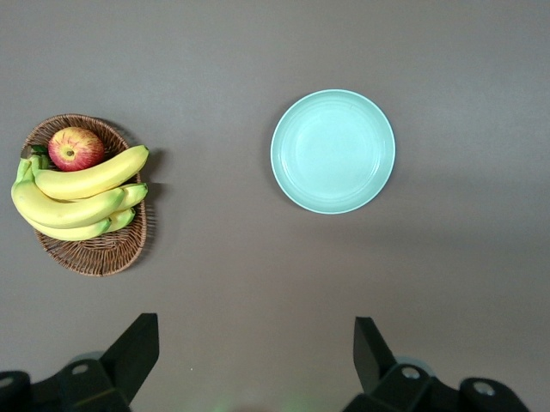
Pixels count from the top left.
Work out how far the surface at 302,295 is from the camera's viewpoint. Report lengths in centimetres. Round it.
62 cm
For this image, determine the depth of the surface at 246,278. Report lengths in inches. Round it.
24 in
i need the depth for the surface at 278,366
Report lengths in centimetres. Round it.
66 cm
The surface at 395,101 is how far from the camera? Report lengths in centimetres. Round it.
54 cm
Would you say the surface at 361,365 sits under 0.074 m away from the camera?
no
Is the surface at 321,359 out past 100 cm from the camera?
no
